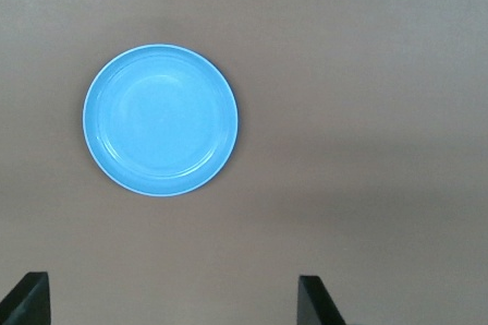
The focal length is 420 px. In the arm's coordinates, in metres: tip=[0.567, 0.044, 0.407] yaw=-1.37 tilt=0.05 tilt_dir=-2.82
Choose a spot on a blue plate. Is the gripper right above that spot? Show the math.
Blue plate: pixel (160, 106)
Spot straight below the gripper: (192, 123)
Error right in the picture ~ -0.041 m
Error up in the picture ~ 0.024 m
Picture right, in the arm's axes = (cos(yaw), sin(yaw)) = (cos(-1.37), sin(-1.37)) = (0.199, -0.980)
Picture up, in the arm's axes = (-sin(yaw), cos(yaw)) = (0.980, 0.199)
Move = error right * picture right + error up * picture up = -0.041 * (0.199, -0.980) + 0.024 * (0.980, 0.199) = (0.015, 0.045) m
New position = tip + move = (0.567, 0.044) + (0.015, 0.045) = (0.582, 0.089) m
Length of the move = sqrt(0.015**2 + 0.045**2) = 0.047 m
Lined up (within 0.02 m)? 0.047 >= 0.02, so no
